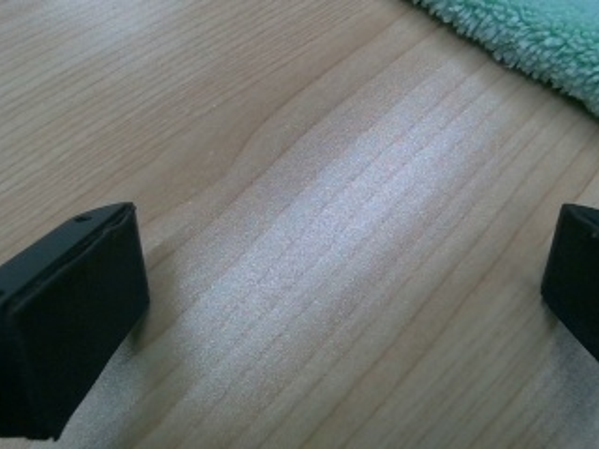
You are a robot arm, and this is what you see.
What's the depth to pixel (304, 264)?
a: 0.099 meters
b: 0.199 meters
a
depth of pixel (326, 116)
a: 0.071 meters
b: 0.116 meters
b
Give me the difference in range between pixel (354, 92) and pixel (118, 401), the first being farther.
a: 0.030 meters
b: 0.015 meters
a
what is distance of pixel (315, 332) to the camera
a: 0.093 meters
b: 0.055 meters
a
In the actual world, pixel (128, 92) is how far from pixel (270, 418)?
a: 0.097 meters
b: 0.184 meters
a
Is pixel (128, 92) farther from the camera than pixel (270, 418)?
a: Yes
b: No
a
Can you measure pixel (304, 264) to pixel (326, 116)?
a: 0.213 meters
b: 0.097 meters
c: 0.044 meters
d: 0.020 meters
c
